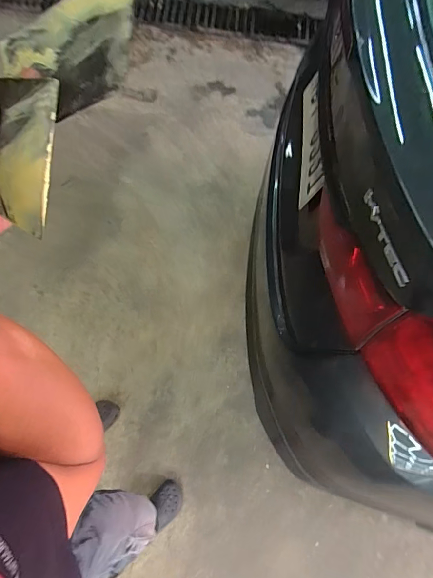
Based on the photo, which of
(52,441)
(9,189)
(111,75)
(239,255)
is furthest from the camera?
(239,255)

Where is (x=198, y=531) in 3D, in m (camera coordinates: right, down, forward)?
(-0.064, 0.865, 1.158)

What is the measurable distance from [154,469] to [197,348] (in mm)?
499

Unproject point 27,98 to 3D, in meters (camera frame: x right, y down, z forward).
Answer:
(-0.154, -0.150, 0.307)

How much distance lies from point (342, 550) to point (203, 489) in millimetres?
520

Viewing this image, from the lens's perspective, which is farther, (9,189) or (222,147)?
(222,147)

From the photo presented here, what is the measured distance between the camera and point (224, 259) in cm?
166.2

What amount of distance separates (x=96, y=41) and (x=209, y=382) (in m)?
1.243

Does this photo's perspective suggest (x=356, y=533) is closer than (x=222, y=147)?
Yes

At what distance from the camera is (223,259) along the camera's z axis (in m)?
1.664

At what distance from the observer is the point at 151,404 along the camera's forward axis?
1345mm

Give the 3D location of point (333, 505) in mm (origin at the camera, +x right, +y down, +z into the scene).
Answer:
(420, 782, 1216)

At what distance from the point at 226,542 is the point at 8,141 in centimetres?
133.5

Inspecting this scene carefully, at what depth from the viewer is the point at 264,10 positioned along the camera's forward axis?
7.994 feet

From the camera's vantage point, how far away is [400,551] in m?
1.195

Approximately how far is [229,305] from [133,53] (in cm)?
158.1

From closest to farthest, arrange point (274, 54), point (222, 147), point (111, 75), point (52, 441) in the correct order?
point (52, 441) → point (111, 75) → point (222, 147) → point (274, 54)

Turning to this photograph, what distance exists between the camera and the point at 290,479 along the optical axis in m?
1.248

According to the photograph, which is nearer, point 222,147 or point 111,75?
point 111,75

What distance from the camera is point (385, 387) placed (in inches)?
23.34

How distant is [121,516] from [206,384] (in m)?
0.771

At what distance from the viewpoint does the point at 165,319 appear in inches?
59.08

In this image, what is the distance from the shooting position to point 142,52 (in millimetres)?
2181
